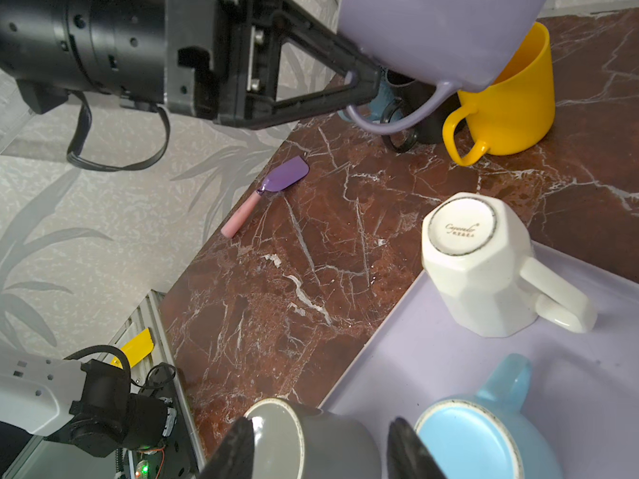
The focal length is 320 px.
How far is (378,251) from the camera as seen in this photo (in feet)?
1.341

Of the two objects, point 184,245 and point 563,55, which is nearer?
point 563,55

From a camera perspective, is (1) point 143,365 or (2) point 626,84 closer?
(2) point 626,84

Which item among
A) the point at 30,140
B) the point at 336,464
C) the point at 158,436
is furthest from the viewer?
the point at 30,140

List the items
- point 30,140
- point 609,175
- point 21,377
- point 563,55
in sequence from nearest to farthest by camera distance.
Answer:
point 609,175
point 21,377
point 563,55
point 30,140

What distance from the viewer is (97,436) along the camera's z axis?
0.367m

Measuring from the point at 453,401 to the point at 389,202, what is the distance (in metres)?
0.286

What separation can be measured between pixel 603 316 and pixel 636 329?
0.019m

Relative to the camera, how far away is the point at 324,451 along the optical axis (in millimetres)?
231

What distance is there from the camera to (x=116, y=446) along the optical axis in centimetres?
39.2

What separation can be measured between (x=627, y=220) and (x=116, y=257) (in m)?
0.780

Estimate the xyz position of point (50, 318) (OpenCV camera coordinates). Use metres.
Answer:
(-0.538, 0.149, 0.632)

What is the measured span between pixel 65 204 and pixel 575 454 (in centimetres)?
76.0

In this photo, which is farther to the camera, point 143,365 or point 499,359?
point 143,365

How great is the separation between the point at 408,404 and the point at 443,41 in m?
0.274

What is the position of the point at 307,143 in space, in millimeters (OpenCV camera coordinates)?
(-26, -176, 638)

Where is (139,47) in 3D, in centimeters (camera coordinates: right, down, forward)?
(-8.9, -8.9, 16.0)

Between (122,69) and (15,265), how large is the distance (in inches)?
24.32

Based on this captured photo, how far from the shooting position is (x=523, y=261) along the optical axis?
0.222 meters

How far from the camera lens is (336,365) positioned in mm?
364

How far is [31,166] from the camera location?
535 millimetres

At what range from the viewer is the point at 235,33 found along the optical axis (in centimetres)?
16.0

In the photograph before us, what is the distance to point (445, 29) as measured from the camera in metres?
0.157
